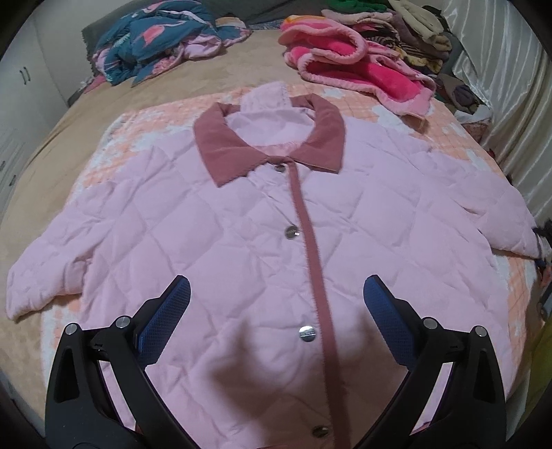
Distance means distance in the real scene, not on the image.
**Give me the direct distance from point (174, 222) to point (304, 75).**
49.5 cm

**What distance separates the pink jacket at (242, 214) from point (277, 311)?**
10.8 cm

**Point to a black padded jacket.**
No black padded jacket in this image

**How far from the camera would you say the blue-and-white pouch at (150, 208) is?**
Not in view

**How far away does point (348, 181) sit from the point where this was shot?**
24.9 cm

